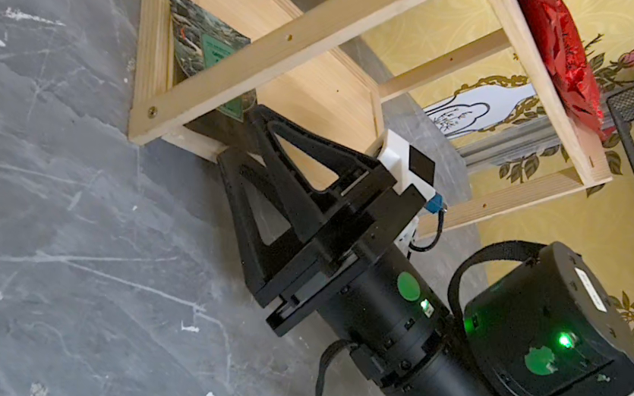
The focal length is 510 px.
farther one between pixel (616, 252) and pixel (142, 139): Pixel (616, 252)
pixel (546, 233)/pixel (487, 385) closer to camera: Pixel (487, 385)
distance camera to pixel (632, 89): 0.781 metres
pixel (175, 308) distance from viewpoint: 0.296 metres
lens-to-pixel (158, 252) distance: 0.296 metres
straight-line distance pixel (632, 89) to pixel (487, 385): 0.727 metres
